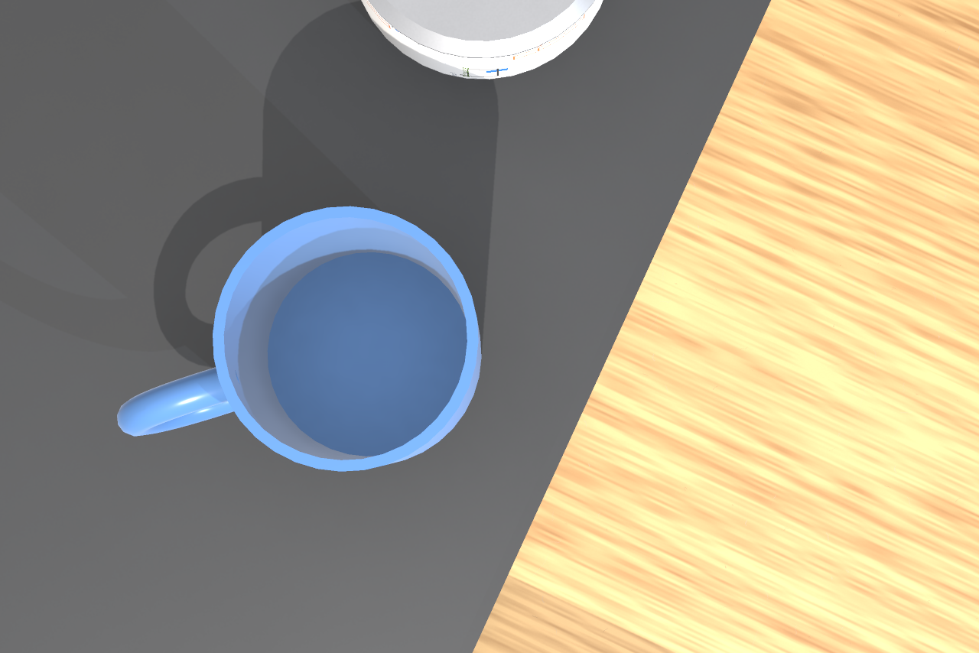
Input: Along the viewing direction, how far away is the mug at (333, 345)?
(A) 947 millimeters
(B) 227 millimeters
(C) 464 millimeters
Output: C
Input: distance camera pixel (410, 173)
(A) 255 millimeters
(B) 137 millimeters
(C) 472 millimeters
Output: C
Input: Are the camera and pixel (320, 297) separated by more than 200 millimeters?
(A) No
(B) Yes
Output: B
